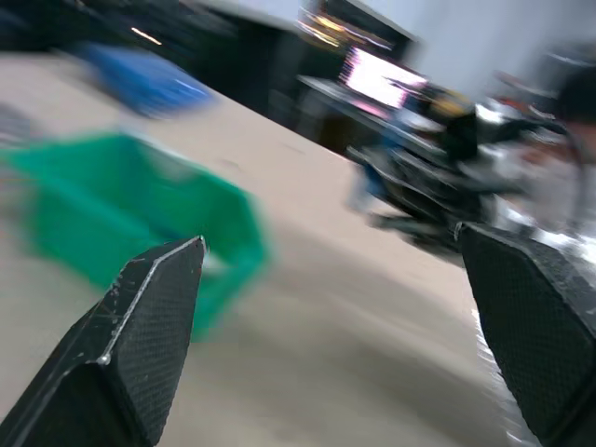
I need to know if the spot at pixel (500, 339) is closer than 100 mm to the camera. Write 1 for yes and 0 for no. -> 1
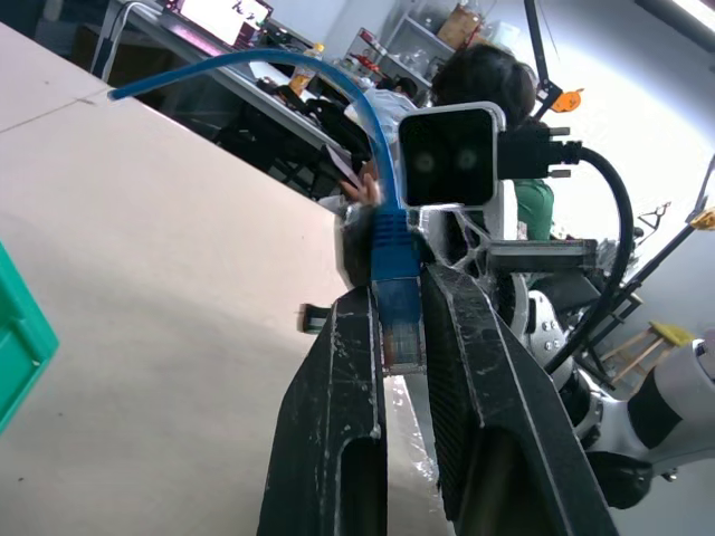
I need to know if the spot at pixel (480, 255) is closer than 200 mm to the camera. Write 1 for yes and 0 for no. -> 1
